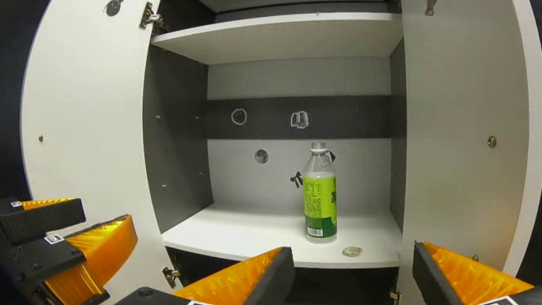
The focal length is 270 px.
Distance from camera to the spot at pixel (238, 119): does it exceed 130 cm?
No.

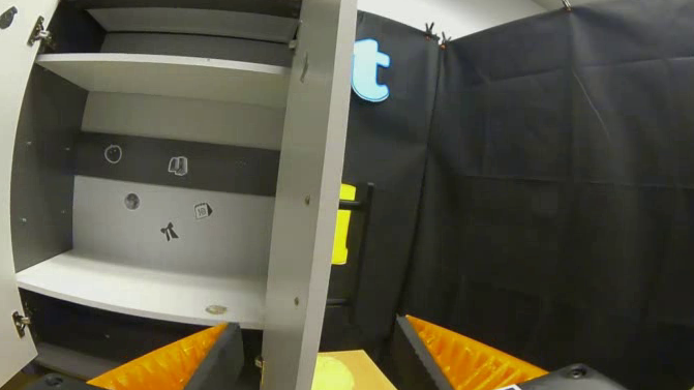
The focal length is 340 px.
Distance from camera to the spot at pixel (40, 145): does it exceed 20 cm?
Yes.

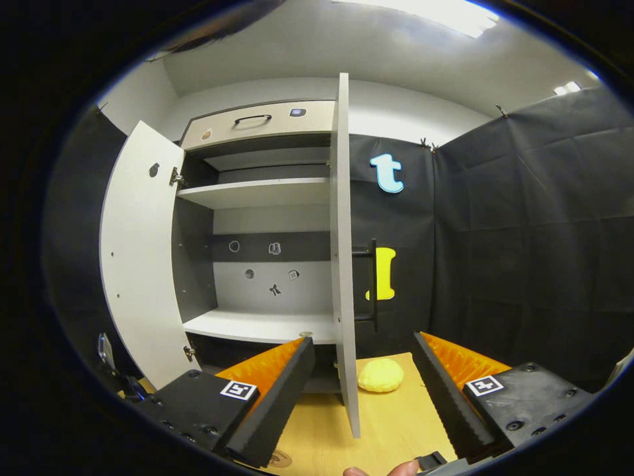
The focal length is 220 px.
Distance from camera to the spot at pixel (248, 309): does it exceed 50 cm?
Yes.

